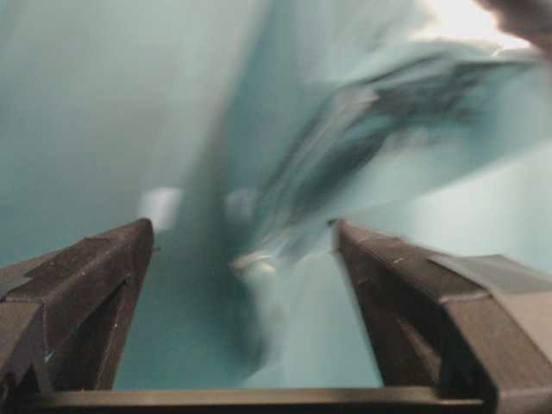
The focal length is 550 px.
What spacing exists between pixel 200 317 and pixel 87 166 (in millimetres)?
56

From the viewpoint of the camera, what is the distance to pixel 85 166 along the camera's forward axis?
0.527 feet

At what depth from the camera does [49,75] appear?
6.44 inches

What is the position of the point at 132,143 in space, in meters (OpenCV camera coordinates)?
(-0.040, -0.018, 0.166)

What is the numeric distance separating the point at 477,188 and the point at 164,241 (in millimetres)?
103

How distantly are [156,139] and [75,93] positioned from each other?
2.7 centimetres

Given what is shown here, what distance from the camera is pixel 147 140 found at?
0.548 ft

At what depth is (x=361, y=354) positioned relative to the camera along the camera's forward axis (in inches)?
6.79

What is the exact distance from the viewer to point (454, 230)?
0.176 m

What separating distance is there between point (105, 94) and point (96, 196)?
32 millimetres

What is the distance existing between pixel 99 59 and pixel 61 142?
0.097 ft

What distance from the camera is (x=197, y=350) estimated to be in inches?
6.48

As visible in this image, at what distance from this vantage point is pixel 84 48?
168mm

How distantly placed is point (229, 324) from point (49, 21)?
4.27 inches

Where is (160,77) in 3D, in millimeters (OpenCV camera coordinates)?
(-33, -40, 173)

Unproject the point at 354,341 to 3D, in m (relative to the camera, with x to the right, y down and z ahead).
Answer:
(0.028, 0.043, 0.173)

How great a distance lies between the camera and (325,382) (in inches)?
6.63

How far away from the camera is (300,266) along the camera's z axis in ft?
0.577
